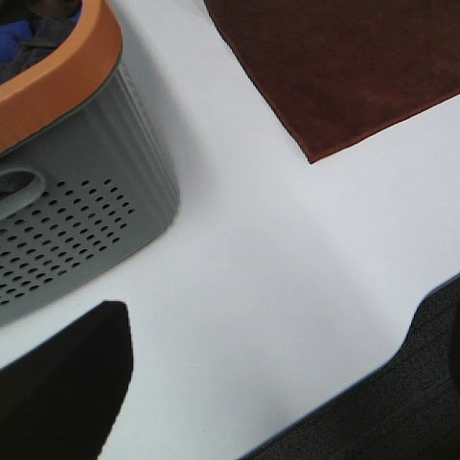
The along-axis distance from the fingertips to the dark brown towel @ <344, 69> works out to 37 cm.
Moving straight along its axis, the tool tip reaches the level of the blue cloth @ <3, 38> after 33 cm.
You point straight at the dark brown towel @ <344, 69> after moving 6 cm to the right and 4 cm up.
